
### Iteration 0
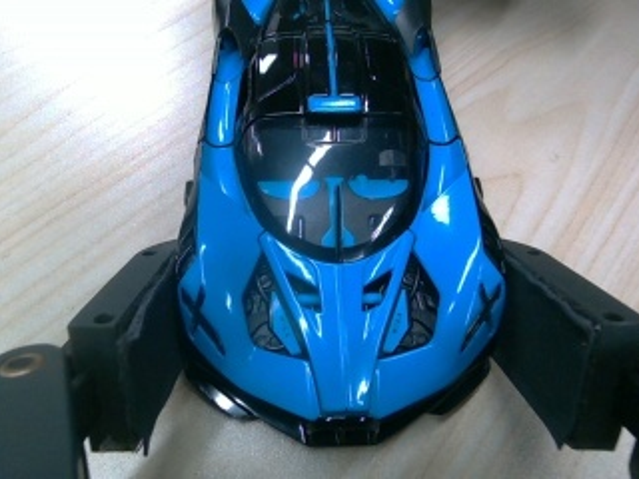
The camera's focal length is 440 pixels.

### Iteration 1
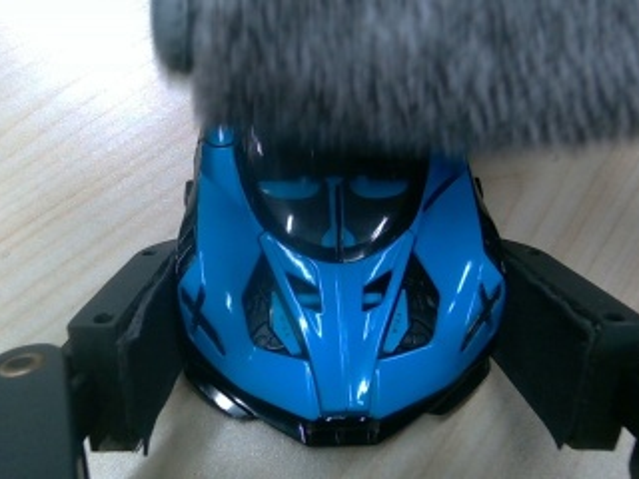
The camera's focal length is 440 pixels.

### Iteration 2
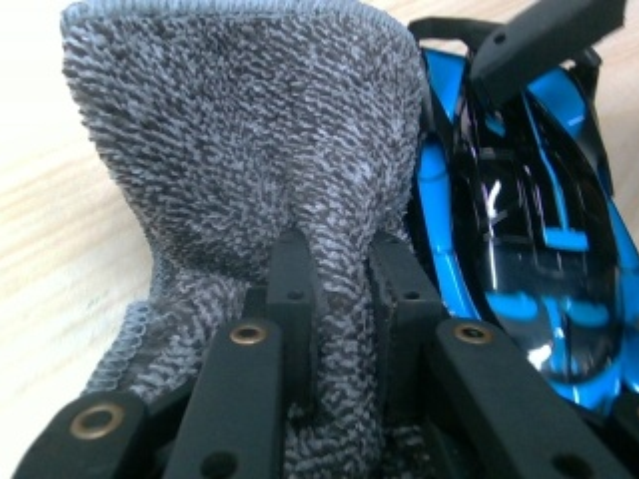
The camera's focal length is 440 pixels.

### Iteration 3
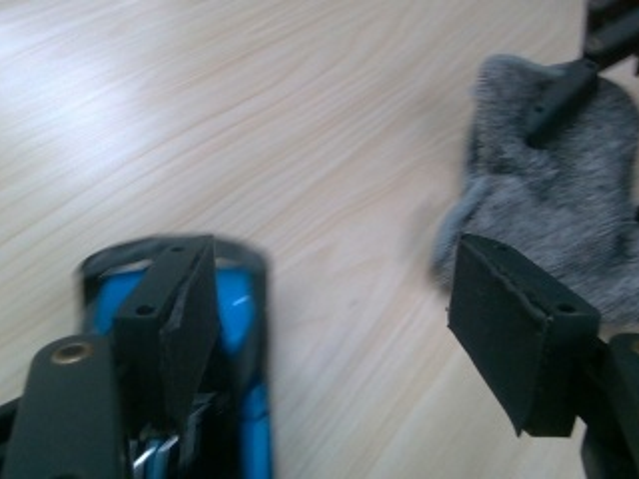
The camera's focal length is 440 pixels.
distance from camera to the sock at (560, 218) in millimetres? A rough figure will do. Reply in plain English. Its depth is about 197 mm.
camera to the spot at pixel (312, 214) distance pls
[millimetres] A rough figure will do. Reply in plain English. Maybe 219 mm.
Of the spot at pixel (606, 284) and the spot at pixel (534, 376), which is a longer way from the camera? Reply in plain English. the spot at pixel (606, 284)
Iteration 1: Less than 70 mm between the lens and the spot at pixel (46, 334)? No
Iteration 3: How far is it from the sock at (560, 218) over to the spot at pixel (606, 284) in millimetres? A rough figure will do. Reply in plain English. It's about 33 mm.
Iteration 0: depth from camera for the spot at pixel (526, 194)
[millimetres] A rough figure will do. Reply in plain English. The spot at pixel (526, 194) sits about 130 mm away.
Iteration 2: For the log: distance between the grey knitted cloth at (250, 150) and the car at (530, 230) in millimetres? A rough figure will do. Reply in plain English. Around 79 mm, point to point.
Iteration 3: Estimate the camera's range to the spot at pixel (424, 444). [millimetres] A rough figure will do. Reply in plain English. Around 160 mm.
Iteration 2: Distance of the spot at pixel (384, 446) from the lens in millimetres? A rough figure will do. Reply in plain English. The spot at pixel (384, 446) sits about 75 mm away.
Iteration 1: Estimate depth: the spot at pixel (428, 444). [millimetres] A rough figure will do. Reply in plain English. 95 mm from the camera.
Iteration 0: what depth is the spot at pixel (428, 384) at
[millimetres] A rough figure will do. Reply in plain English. Roughly 75 mm from the viewpoint.
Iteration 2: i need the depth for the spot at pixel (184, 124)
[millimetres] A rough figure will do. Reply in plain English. It's roughly 79 mm from the lens.
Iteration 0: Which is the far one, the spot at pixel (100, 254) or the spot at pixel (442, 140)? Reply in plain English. the spot at pixel (100, 254)
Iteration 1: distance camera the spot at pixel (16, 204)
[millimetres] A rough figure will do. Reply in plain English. Depth: 118 mm.
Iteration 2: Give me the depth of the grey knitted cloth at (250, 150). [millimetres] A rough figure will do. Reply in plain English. Approximately 86 mm.
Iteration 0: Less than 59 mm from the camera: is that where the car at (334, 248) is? No
